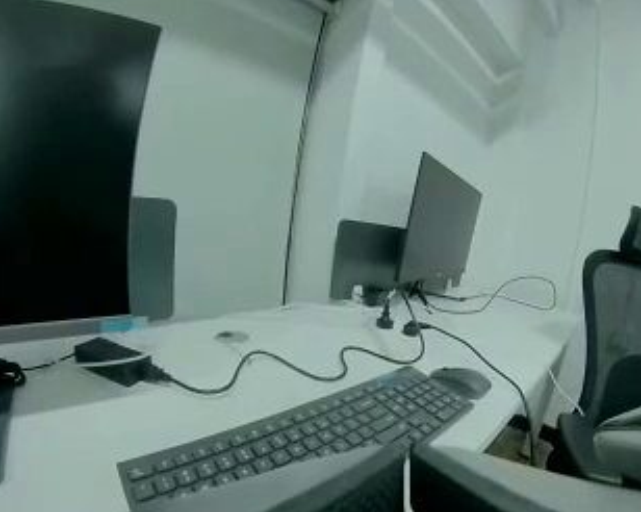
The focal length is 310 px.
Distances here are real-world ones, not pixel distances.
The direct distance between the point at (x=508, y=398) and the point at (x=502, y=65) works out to 173 centimeters.
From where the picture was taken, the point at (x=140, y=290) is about 59 centimeters away.
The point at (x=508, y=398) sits 42 centimeters from the camera.
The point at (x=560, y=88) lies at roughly 124 centimeters from the camera.
